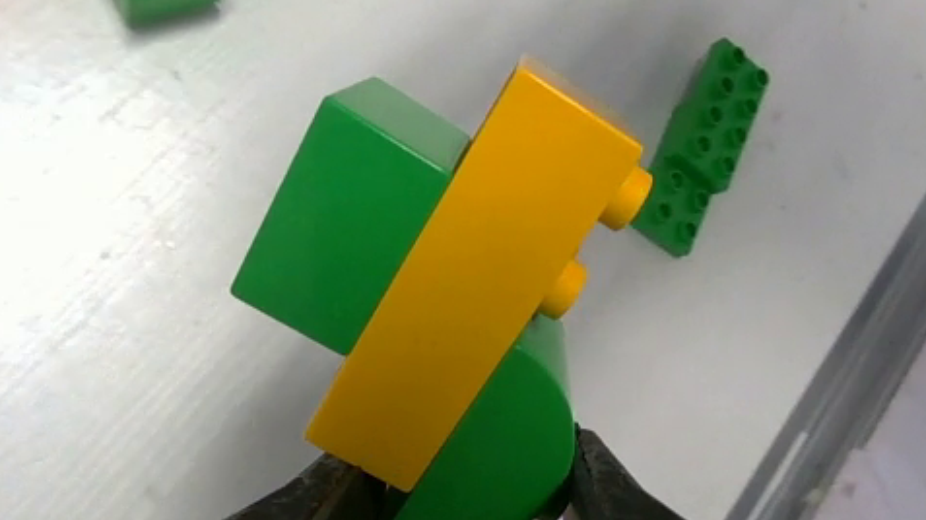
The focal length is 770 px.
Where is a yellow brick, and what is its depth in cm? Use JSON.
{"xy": [548, 169], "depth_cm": 9.9}
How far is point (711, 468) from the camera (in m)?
0.358
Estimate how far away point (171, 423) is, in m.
0.249
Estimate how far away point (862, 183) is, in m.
0.412
